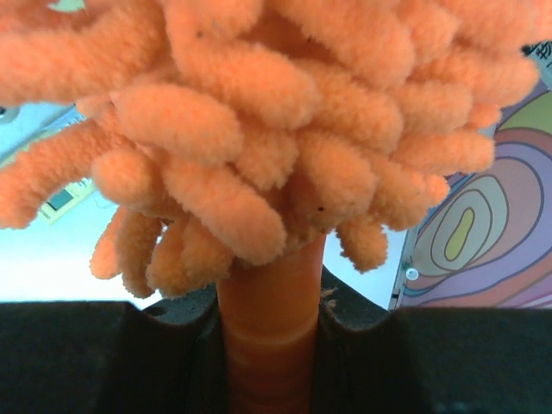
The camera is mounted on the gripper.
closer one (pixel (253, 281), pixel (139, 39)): pixel (139, 39)
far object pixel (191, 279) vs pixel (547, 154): pixel (547, 154)
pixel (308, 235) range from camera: 6.5 cm
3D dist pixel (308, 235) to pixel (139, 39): 4.3 cm
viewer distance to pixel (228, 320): 8.1 cm
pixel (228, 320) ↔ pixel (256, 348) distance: 0.9 cm
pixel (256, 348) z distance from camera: 8.1 cm
